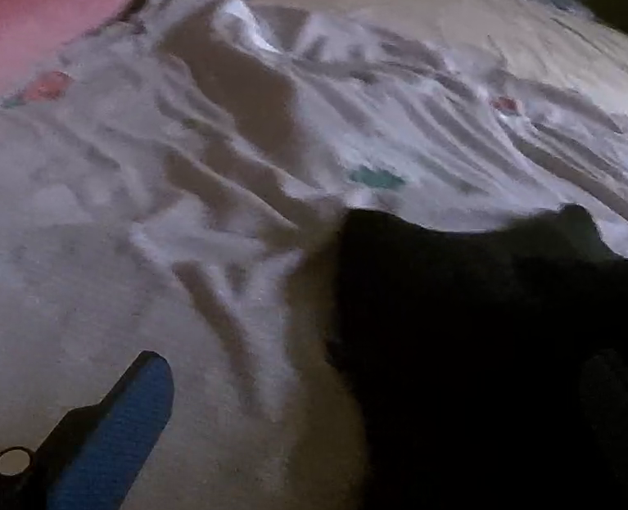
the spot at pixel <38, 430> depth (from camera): 16.0 centimeters
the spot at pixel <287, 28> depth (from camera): 53.6 centimeters
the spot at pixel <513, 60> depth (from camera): 71.0 centimeters
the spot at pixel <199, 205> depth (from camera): 26.8 centimeters
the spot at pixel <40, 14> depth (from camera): 34.6 centimeters
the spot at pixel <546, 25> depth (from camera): 108.4 centimeters
